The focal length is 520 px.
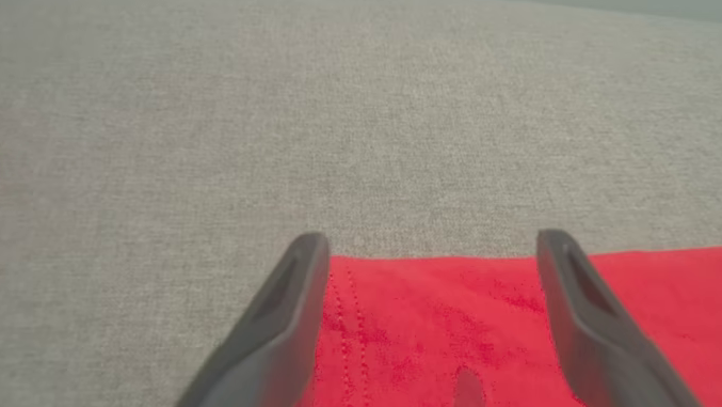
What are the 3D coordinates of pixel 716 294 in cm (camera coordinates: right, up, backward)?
(12.4, -3.2, -16.6)

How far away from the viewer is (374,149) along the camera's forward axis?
21.0 cm

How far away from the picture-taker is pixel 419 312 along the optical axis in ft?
0.516

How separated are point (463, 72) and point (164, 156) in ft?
0.453

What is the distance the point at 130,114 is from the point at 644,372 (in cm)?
20.3

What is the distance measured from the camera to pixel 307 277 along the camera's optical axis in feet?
0.301

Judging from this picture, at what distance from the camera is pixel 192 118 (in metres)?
0.216

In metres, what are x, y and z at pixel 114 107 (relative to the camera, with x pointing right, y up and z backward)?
(-0.094, 0.037, -0.218)

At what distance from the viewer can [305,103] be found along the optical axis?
22.6 centimetres

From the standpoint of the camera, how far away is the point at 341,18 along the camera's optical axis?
11.11 inches

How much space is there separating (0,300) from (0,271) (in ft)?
0.033

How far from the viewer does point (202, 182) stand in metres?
0.194

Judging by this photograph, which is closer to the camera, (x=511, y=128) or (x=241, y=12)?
(x=511, y=128)

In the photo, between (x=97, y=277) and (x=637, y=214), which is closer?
(x=97, y=277)

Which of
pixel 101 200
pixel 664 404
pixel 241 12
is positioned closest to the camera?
pixel 664 404

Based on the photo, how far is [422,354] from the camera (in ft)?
0.493

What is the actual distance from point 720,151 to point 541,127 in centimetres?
8.9

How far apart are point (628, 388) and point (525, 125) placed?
17.3 centimetres

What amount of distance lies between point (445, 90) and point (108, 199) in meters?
0.142

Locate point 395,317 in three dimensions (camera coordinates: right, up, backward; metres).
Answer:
(0.010, -0.034, -0.157)

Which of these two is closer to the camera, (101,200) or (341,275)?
(341,275)

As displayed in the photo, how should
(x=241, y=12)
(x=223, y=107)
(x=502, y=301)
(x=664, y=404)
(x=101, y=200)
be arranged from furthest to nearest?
(x=241, y=12)
(x=223, y=107)
(x=101, y=200)
(x=502, y=301)
(x=664, y=404)

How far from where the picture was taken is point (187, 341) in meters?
0.155
